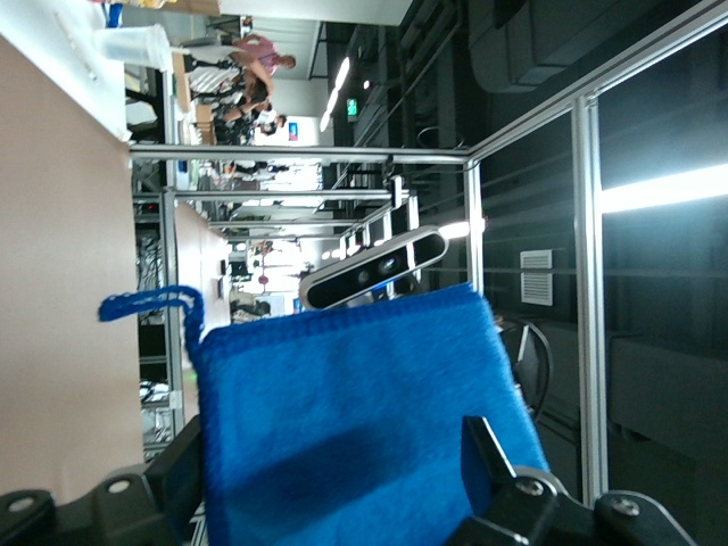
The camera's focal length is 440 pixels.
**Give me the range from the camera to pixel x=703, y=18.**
Its depth is about 724 millimetres.

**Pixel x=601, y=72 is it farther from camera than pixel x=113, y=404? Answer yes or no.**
No.

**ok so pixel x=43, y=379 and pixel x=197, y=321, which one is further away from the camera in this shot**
It would be pixel x=43, y=379.

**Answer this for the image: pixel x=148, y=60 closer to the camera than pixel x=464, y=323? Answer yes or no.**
No.

